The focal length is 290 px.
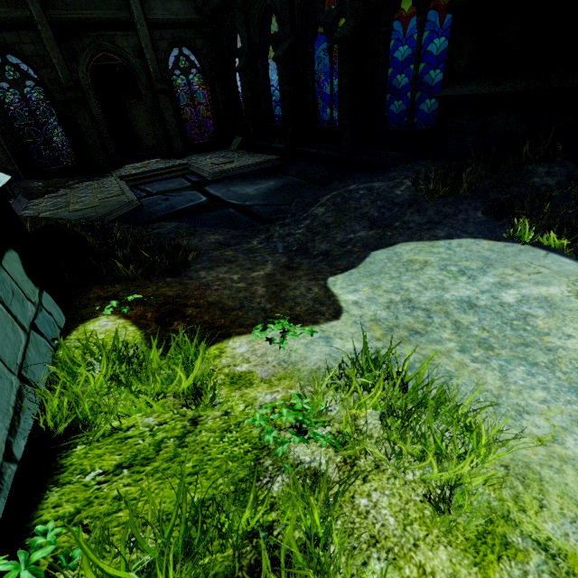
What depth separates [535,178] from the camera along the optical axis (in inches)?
189

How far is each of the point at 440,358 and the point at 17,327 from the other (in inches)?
129

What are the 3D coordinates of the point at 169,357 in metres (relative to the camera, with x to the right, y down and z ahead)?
(-0.87, 0.49, 2.09)

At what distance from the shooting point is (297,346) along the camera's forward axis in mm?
2676

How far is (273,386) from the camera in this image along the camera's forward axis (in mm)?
2170

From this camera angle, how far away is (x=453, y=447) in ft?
4.89

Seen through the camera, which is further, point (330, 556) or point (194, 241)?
point (194, 241)

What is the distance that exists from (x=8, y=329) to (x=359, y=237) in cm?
466

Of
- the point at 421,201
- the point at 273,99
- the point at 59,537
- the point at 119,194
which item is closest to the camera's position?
the point at 59,537

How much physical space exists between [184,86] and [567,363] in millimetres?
23819

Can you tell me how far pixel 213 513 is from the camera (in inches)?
46.5

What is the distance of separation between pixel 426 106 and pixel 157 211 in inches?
677

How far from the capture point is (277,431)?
169cm

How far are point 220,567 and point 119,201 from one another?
9.73 m

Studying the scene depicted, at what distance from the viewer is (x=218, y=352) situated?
252 centimetres

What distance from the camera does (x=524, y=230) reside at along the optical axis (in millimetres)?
4129

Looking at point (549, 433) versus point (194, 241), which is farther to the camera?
point (194, 241)

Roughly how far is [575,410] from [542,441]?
0.47m

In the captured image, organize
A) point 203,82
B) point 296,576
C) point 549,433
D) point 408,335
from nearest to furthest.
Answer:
1. point 296,576
2. point 549,433
3. point 408,335
4. point 203,82

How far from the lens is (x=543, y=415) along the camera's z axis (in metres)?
1.93

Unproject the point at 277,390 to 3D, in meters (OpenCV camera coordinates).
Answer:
(-0.08, 0.75, 2.13)

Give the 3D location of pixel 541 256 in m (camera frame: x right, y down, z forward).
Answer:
(3.35, -0.43, 3.84)

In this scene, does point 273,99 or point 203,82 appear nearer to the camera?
point 273,99
